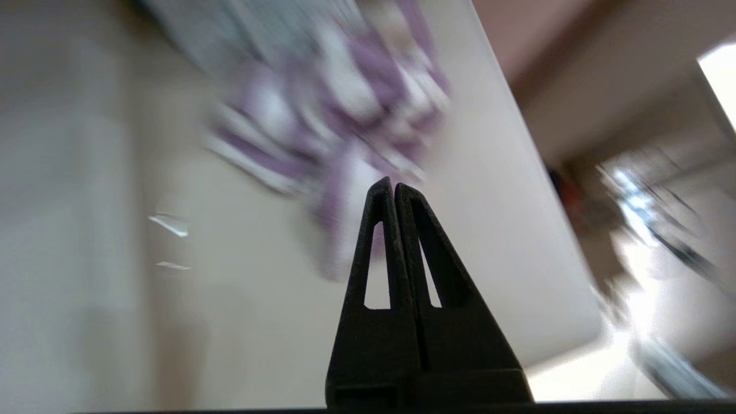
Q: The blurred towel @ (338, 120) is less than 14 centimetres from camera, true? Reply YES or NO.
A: NO
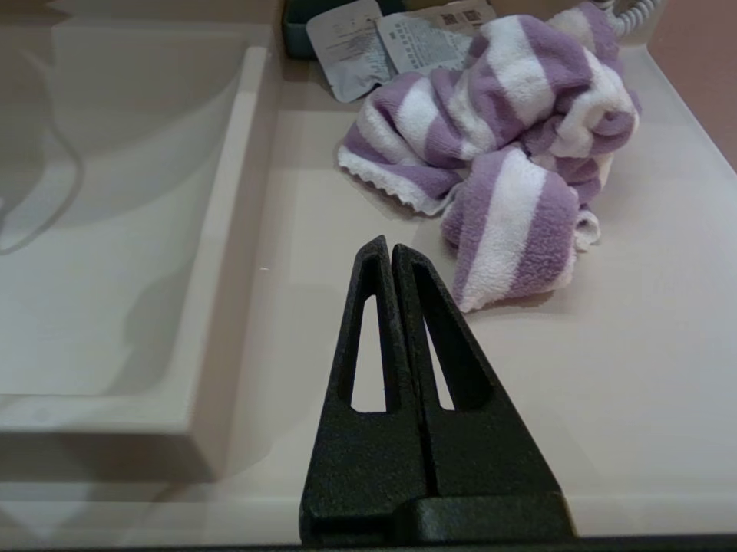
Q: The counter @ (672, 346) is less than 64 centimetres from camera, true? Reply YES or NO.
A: YES
